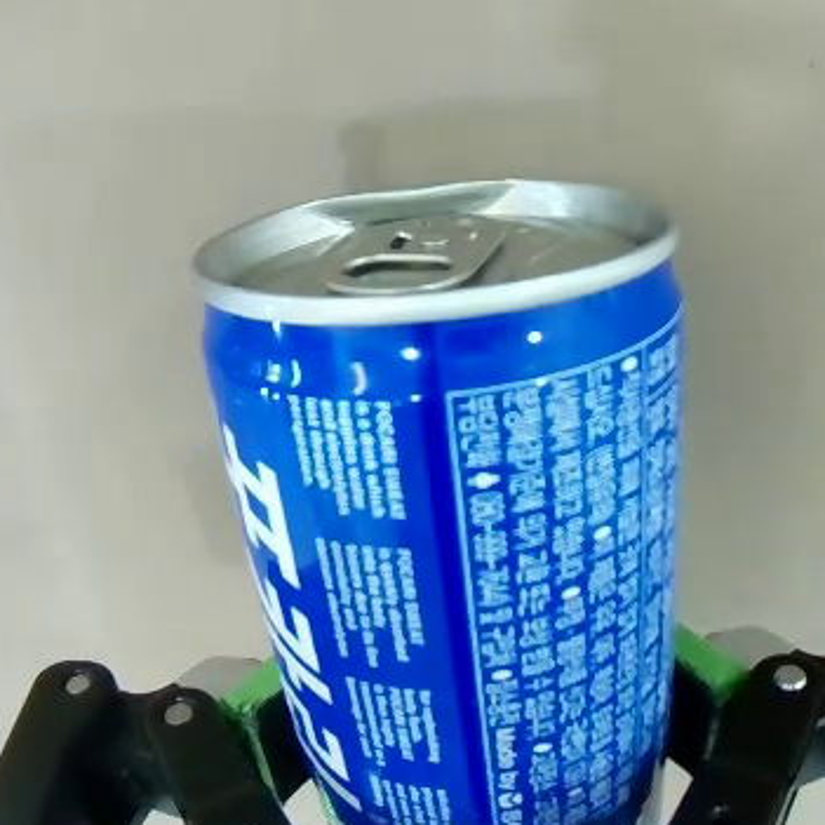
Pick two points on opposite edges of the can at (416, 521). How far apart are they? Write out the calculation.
Real span ≈ 4.6 cm
Opposite edges: (246, 535), (675, 500)
Span in pixels = √((675 − 246)² + (535 − 500)²) = 430 px
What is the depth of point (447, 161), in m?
0.135
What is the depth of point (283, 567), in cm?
8.5
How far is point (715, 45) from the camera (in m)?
0.123
